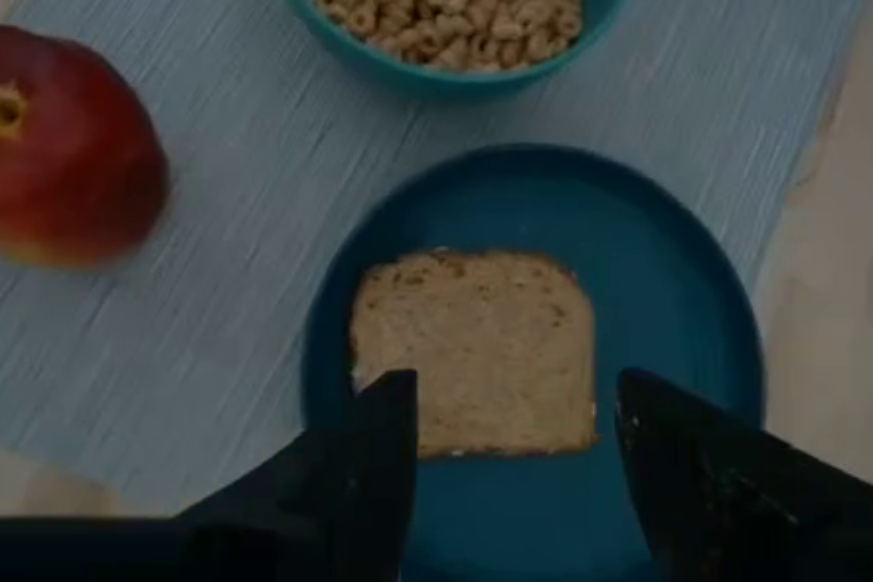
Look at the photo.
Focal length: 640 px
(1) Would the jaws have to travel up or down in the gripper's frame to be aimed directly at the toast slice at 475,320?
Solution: Down
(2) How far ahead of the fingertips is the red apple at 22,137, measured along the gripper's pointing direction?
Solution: About 10.2 centimetres
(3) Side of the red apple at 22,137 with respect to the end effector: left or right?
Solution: Left
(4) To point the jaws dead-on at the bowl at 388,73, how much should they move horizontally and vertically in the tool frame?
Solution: Left by 4.1 centimetres, up by 5.0 centimetres
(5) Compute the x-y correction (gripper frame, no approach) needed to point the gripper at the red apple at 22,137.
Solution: Left by 14.7 centimetres, up by 3.3 centimetres
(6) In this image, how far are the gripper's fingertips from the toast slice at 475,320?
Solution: About 17.5 centimetres
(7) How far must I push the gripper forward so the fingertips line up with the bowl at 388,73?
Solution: About 15.9 centimetres
